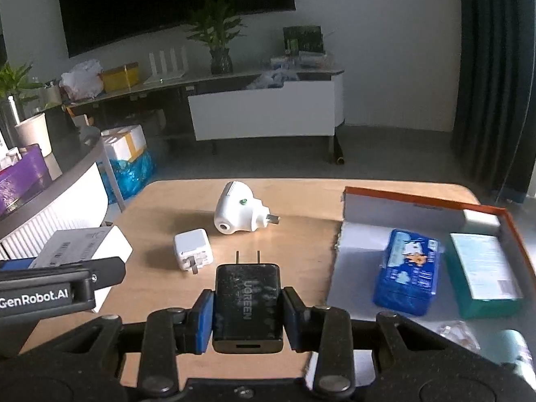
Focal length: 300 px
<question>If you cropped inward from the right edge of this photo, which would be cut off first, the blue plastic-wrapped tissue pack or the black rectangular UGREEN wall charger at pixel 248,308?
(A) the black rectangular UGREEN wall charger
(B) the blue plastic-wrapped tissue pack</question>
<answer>(B) the blue plastic-wrapped tissue pack</answer>
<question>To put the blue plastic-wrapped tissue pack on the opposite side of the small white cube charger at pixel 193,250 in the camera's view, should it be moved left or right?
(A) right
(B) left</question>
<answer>(B) left</answer>
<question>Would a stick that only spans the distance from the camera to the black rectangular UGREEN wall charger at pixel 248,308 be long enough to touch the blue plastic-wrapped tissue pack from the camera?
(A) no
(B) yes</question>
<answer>(A) no</answer>
